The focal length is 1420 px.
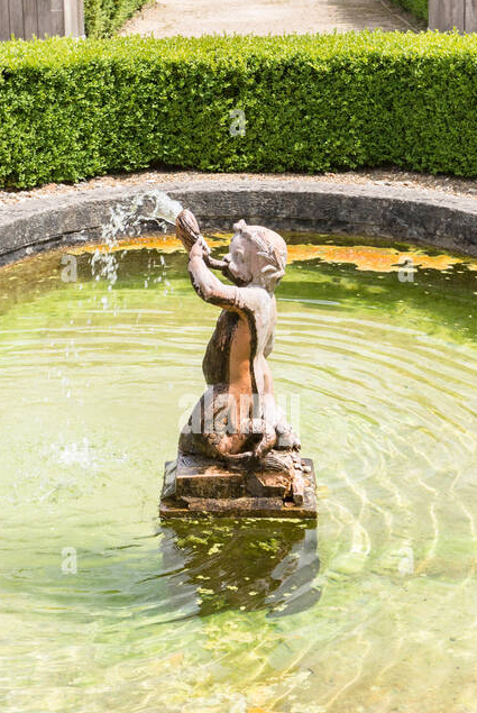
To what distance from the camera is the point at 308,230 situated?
1036cm

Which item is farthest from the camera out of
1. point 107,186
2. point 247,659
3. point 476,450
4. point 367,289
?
point 107,186

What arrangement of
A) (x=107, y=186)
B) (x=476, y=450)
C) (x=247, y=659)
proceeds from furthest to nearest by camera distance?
(x=107, y=186) → (x=476, y=450) → (x=247, y=659)

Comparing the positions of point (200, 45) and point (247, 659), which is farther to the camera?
point (200, 45)

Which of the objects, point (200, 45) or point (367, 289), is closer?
point (367, 289)

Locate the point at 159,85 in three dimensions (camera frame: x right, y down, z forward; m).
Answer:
(-0.61, -2.10, 11.22)

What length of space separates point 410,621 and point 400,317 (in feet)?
11.7

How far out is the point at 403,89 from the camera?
11.1 meters

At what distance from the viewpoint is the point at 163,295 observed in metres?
8.96

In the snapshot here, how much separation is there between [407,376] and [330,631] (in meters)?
2.63

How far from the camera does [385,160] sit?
37.4ft

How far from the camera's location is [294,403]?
23.2 ft

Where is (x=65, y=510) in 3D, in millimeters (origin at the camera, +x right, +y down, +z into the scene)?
(-744, 661, 6061)

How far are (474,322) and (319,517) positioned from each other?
2.75 m

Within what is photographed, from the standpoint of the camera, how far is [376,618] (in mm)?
5128

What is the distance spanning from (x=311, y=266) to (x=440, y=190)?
5.72ft

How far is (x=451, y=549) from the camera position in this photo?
5617 mm

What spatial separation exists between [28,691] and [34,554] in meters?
1.01

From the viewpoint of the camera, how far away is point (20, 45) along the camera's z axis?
11.6 metres

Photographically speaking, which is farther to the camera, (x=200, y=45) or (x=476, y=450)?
(x=200, y=45)

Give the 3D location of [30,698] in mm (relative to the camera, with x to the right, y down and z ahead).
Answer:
(-695, 1143, 4663)

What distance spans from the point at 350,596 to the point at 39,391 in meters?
2.62

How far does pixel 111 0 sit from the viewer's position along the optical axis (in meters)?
16.1
